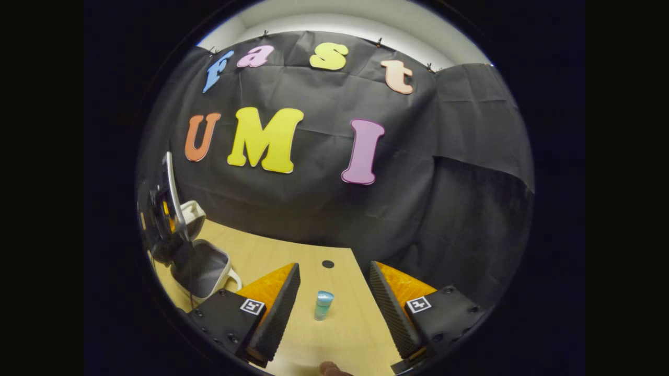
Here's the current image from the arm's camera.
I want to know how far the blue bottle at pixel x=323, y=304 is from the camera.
Its depth is about 30.3cm.

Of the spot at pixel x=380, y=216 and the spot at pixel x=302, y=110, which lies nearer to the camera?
Going with the spot at pixel x=302, y=110.

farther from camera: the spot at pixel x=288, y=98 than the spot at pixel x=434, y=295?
Yes

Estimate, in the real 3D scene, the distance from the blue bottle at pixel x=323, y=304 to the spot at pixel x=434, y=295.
Roughly 34.7cm.

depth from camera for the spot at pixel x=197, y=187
Around 63.3cm.

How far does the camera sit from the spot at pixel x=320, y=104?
That's 63.5cm.

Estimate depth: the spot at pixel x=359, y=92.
64.9cm from the camera.

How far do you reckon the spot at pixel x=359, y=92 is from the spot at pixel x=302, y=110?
The distance is about 29.3cm.

